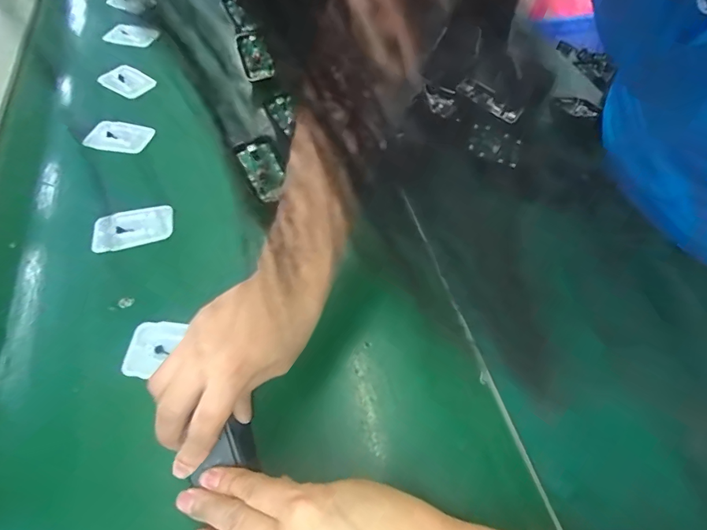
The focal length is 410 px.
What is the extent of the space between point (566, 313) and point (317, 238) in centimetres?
29.3

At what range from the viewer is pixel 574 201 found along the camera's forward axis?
43.2 cm

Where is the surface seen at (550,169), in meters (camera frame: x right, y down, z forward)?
(0.224, -0.109, 0.445)

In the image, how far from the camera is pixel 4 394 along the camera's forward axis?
33.6cm

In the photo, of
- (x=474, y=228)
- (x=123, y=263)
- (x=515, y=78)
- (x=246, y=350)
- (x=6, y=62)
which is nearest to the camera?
(x=246, y=350)

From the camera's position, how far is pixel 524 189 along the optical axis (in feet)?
1.501

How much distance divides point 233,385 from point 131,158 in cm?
32.6

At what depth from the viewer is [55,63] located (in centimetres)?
58.8

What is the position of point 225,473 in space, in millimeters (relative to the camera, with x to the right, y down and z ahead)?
(-78, 128, 259)

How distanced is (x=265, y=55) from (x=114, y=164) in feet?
0.703

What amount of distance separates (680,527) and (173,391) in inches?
13.53

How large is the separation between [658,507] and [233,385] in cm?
31.0

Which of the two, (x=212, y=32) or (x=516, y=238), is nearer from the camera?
(x=516, y=238)

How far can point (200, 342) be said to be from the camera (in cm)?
25.5

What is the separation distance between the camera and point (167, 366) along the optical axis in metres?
0.261

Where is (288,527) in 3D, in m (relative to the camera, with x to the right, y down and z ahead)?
(-0.031, 0.131, 0.207)

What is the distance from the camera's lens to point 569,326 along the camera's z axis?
16.11 inches

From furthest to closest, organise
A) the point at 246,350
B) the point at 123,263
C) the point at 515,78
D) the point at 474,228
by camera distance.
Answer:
1. the point at 474,228
2. the point at 515,78
3. the point at 123,263
4. the point at 246,350

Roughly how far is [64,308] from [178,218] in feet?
0.384

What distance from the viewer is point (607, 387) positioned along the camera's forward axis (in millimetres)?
360

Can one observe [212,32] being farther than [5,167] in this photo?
Yes

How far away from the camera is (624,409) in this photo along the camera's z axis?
343 mm
